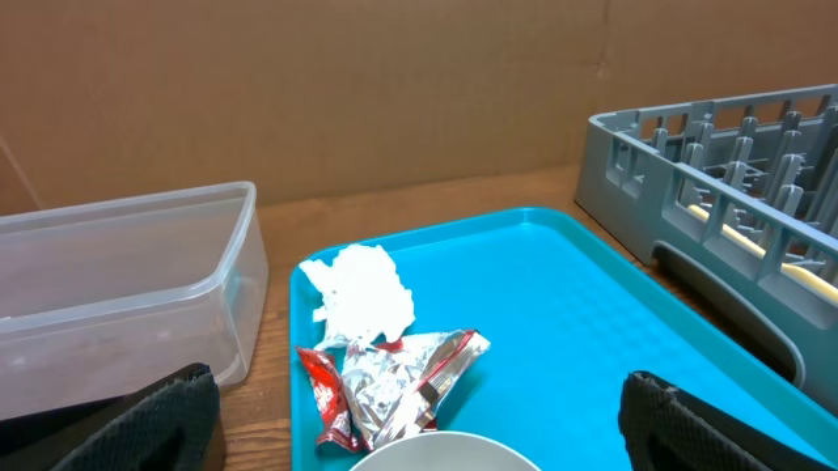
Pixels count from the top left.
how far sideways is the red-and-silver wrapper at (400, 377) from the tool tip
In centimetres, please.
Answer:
left: 1.3 centimetres
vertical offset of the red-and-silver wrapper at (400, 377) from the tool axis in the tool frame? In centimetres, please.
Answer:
down: 12.9 centimetres
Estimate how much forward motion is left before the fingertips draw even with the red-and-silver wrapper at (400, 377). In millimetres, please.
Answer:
approximately 135 millimetres
